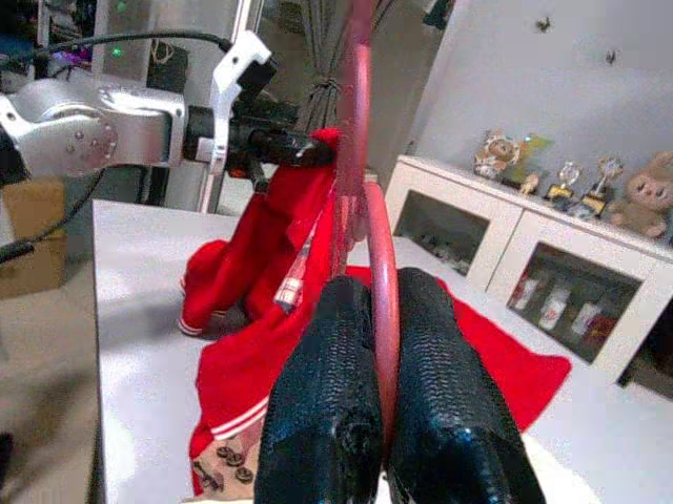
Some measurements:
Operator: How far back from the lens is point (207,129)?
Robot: Approx. 364 millimeters.
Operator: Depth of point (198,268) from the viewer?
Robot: Approx. 475 millimeters.
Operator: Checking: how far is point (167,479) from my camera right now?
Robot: Approx. 293 millimeters.
